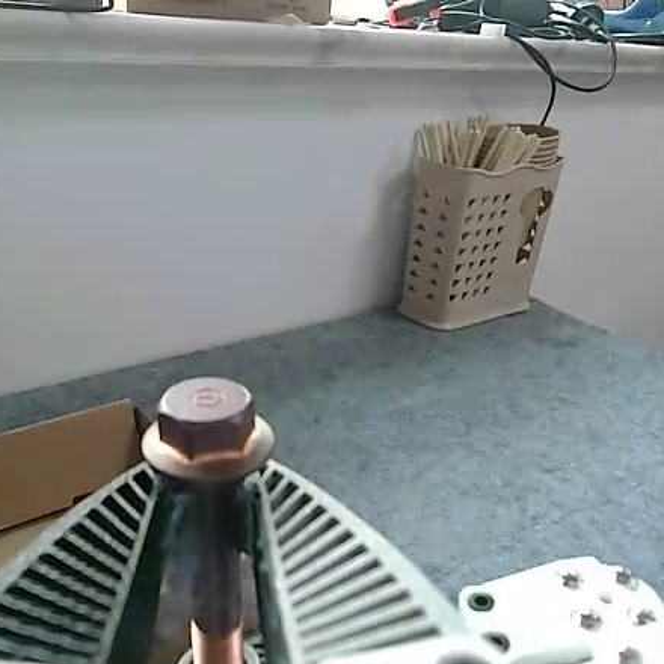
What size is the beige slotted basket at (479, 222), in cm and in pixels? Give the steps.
True span: about 15.5 cm
Edges: (469, 324), (488, 172)
Span in pixels = sqrt((488 - 469)^2 + (324 - 172)^2) = 153 px
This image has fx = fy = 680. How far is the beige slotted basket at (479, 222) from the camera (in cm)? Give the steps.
Distance from the camera = focal length * true span / span in pixels = 680 * 15.5 / 153 = 68.9 cm
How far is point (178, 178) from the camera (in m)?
0.534
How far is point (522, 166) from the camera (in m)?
0.631
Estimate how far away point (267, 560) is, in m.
0.095
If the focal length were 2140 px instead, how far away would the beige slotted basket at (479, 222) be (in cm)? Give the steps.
Distance from the camera = focal length * true span / span in pixels = 2140 * 15.5 / 153 = 216.8 cm
